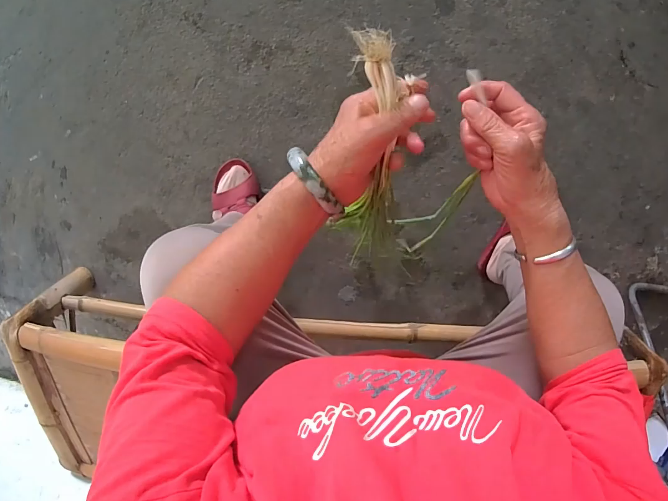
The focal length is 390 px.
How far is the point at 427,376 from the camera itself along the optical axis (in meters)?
0.280

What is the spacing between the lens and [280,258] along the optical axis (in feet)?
1.041

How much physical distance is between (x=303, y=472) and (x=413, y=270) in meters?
0.651

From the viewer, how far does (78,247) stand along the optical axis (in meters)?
0.839

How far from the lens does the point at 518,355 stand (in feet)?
1.299

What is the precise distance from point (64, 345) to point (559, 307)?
0.827m

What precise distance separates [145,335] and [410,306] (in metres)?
0.659

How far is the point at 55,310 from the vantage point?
0.715 metres

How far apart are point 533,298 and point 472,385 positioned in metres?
0.116

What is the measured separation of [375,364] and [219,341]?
129mm

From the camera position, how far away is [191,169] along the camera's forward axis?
761mm

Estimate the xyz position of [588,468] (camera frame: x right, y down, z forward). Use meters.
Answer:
(0.171, 0.149, 0.189)

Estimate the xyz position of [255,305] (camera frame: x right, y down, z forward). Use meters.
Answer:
(-0.067, 0.046, 0.321)

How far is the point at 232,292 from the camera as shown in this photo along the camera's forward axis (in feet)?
0.999

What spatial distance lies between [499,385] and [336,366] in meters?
0.136

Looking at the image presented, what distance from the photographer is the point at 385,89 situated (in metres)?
0.290

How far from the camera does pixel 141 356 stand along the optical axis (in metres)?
0.275

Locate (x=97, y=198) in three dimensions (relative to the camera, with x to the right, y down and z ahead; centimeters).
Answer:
(-56.9, -12.9, 79.2)
